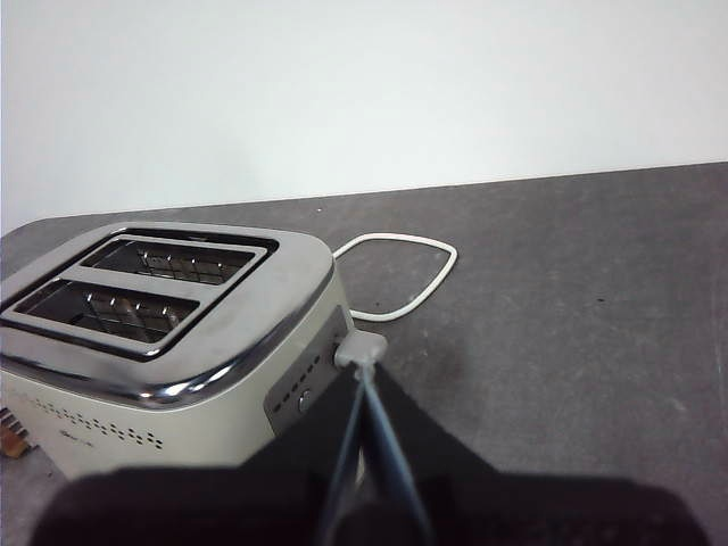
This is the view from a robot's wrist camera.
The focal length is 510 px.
### To grab the toaster, do I steer left or right?
left

### Camera distance of the toaster? Report lengths in mm.
approx. 268 mm

